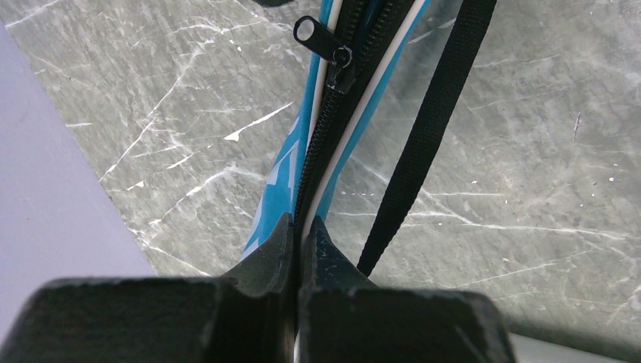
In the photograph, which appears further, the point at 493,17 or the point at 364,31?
the point at 493,17

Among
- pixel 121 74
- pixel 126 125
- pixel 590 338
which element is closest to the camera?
pixel 590 338

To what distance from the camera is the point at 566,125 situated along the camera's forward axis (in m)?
0.232

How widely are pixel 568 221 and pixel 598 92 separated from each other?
9.9 centimetres

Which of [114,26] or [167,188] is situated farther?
[167,188]

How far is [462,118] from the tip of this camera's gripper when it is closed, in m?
0.176

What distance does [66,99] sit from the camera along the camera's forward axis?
45.7cm

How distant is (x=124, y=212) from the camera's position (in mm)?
503

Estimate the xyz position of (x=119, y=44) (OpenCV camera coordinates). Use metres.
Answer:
(-0.234, -0.163, 0.379)

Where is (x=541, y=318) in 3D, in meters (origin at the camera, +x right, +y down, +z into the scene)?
(0.201, 0.122, 0.292)

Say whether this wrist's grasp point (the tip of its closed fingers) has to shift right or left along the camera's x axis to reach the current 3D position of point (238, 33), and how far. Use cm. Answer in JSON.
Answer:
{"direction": "left", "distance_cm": 7.2}

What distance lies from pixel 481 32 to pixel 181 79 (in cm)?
29.8

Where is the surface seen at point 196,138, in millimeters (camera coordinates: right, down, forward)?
(-144, -53, 383)

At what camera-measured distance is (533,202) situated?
0.852 ft

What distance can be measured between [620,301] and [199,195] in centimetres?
43.5

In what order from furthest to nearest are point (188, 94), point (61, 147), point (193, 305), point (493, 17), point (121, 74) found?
point (61, 147) > point (121, 74) > point (188, 94) > point (493, 17) > point (193, 305)

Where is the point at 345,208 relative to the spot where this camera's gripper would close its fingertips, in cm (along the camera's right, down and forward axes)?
(3.3, 0.8, 18.5)

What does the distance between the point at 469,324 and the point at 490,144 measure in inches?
10.22

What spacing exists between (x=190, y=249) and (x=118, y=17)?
305 millimetres

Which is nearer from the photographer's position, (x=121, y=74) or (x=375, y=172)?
(x=375, y=172)

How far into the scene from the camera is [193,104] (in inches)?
14.40

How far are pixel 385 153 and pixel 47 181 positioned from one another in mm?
468

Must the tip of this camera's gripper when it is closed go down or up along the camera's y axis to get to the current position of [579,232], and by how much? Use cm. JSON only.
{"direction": "down", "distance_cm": 2.1}

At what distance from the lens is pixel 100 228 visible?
0.490m

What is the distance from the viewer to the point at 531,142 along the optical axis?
0.245 metres

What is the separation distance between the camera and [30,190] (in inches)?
17.12

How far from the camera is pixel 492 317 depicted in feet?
0.106
